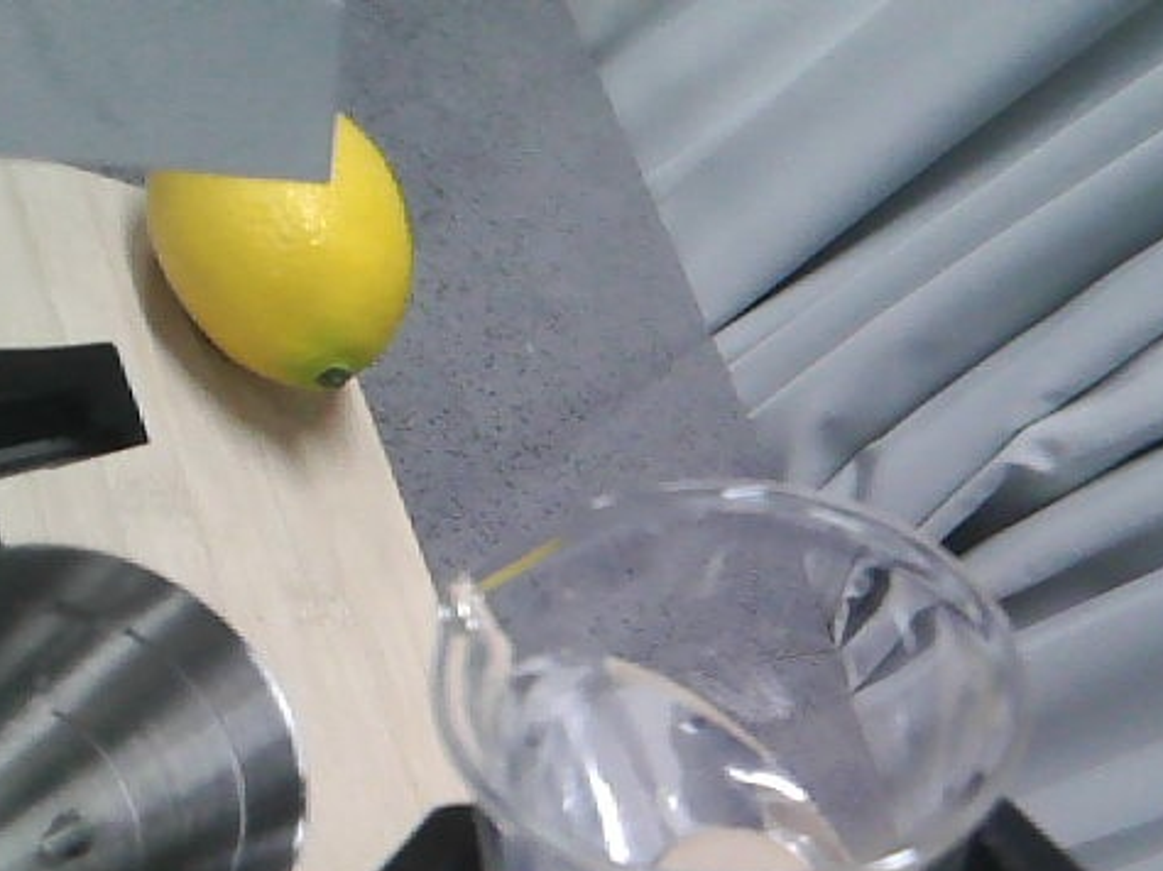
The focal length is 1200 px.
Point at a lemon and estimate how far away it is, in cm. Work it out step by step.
Position in the image: (290, 270)
Opposite edges: (179, 300), (411, 228)
Size in pixels = sqrt((411 - 179)**2 + (300 - 228)**2) = 243 px
Real size ~ 6.1 cm
Depth = focal length * real size / size in pixels = 1200 * 6.1 / 243 = 30.1 cm
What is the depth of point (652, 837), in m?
0.139
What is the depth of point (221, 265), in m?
0.295
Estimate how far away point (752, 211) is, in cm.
69.1
